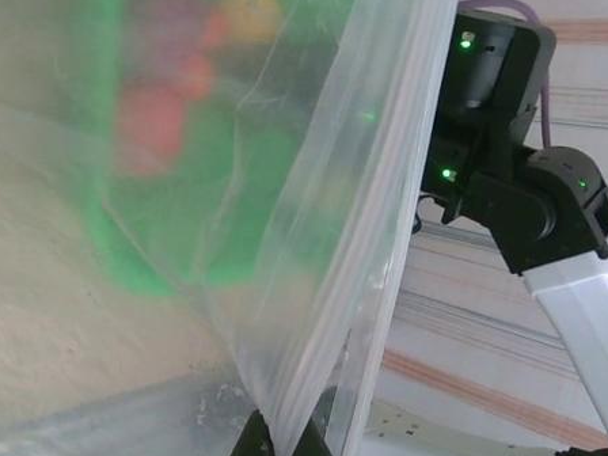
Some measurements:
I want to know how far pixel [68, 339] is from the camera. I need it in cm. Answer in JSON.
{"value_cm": 33.7}
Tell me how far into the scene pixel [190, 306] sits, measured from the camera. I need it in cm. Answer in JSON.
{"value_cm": 35.3}
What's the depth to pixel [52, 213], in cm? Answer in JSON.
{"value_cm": 32.7}
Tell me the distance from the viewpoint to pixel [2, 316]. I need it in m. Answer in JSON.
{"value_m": 0.319}
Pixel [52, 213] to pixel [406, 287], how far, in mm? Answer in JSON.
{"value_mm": 635}
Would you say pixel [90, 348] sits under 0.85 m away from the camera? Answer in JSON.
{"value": true}
